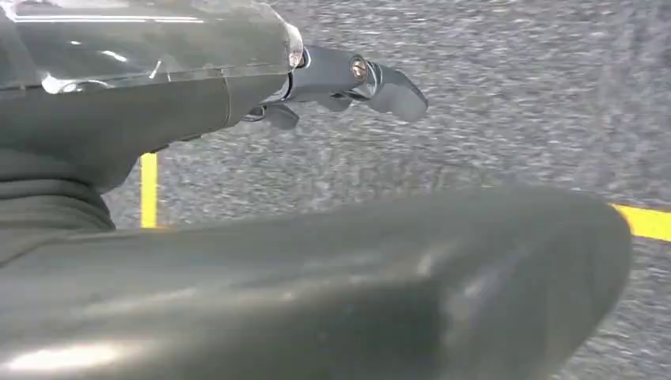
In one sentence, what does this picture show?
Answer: It shows a close view of a dark robot's body parts and jointed fingers above a speckled grey floor with yellow markings.
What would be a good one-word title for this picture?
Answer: Robot
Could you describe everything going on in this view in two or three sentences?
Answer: Dark, glossy robot parts fill much of the view, including a hand with jointed grey fingers at the upper left and a large rounded piece across the bottom. Behind them is a speckled grey floor, slightly blurred. Strips of yellow marking show on the floor at the left and right.
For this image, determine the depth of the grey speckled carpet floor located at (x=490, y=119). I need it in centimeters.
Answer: 44.7 cm
